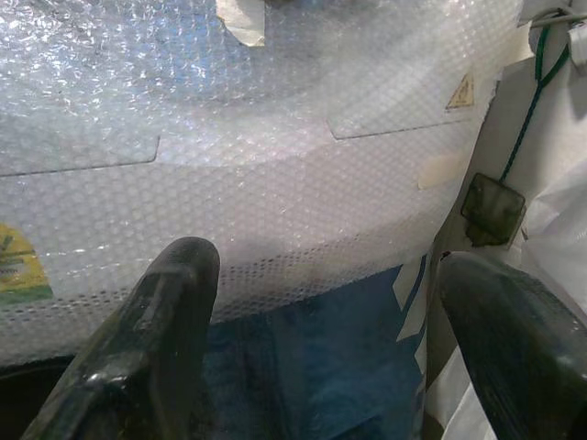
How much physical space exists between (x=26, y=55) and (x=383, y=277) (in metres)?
0.403

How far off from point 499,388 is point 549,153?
484 mm

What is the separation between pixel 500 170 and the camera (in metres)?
0.514

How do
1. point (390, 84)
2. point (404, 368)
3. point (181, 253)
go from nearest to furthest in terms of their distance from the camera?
point (181, 253)
point (390, 84)
point (404, 368)

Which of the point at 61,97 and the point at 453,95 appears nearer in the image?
the point at 61,97

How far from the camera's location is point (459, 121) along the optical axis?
38.9 centimetres

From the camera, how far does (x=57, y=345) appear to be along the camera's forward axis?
1.018 ft

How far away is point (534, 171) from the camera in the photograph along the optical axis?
1.558 feet

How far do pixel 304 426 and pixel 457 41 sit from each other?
0.450m

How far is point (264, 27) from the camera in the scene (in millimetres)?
256

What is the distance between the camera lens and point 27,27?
210 millimetres

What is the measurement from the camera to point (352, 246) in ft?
1.311

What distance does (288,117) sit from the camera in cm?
29.0

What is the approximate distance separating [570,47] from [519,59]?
0.072 m

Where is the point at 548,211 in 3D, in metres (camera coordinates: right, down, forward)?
(0.306, -0.012, 0.443)

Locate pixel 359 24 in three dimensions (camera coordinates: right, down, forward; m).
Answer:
(0.051, -0.155, 0.290)

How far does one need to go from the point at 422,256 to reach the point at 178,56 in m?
0.387

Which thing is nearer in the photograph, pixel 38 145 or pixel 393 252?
pixel 38 145

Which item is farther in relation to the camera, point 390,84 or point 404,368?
point 404,368

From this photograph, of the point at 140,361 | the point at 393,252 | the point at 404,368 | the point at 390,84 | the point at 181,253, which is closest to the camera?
the point at 140,361

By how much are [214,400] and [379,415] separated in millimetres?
244

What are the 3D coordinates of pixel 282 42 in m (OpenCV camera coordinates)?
(-0.009, -0.129, 0.266)

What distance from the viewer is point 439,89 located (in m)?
0.349
